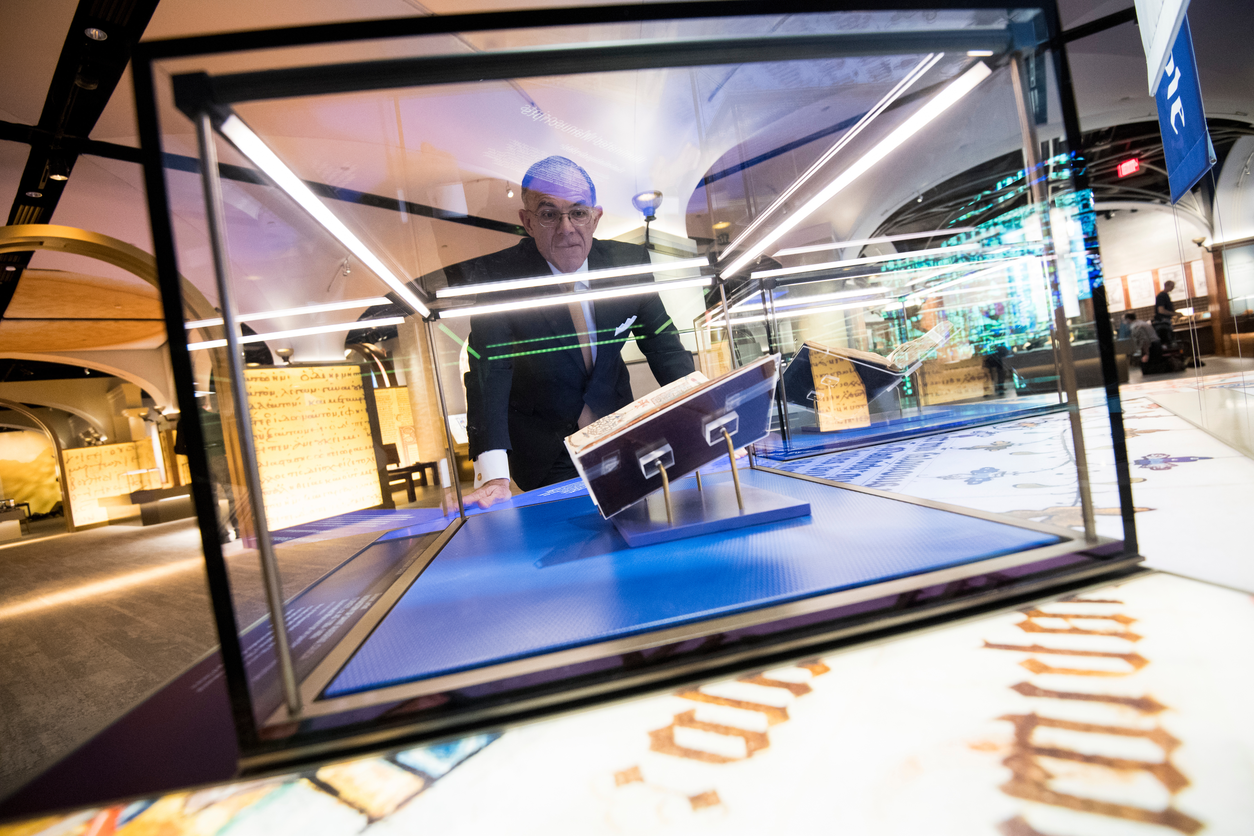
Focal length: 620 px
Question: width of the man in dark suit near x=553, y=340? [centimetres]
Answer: About 53.6 cm.

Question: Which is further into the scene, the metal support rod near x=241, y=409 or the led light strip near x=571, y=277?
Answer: The led light strip.

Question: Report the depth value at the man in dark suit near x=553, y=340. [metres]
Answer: About 1.440 m.

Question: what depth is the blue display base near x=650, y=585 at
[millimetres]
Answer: About 708 mm.

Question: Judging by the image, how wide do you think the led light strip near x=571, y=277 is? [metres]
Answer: About 0.018 m.

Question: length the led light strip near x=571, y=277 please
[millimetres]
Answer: About 658 mm.

